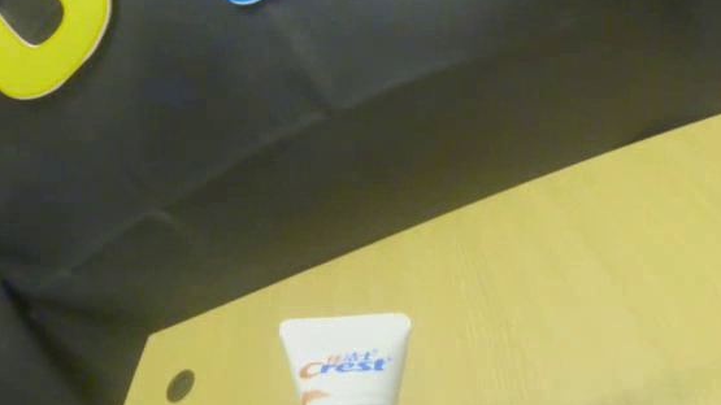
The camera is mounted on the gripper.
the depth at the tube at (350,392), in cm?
12.7 cm
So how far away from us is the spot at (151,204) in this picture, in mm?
525 mm
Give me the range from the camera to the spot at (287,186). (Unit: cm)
50.8 cm
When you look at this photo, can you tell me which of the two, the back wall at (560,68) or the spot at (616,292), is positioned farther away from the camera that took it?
the back wall at (560,68)
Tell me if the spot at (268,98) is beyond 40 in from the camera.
no
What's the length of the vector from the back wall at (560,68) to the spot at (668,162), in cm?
17.3 cm
